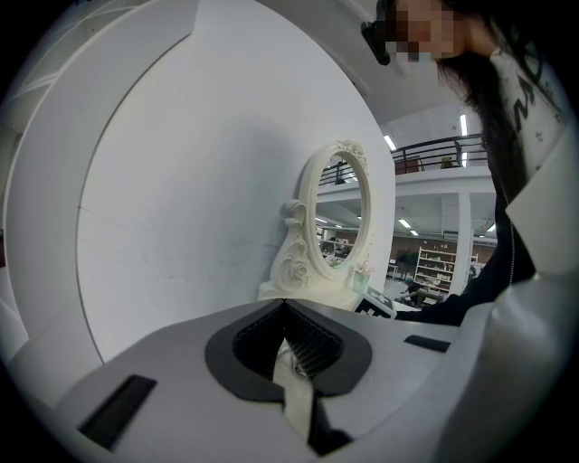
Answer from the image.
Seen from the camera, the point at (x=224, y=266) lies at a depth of 389 mm.
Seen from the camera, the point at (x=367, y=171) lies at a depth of 679 mm.
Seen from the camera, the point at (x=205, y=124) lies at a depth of 315 mm.
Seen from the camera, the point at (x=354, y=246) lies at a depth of 737 mm.
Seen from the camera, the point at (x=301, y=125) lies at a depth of 475 mm.
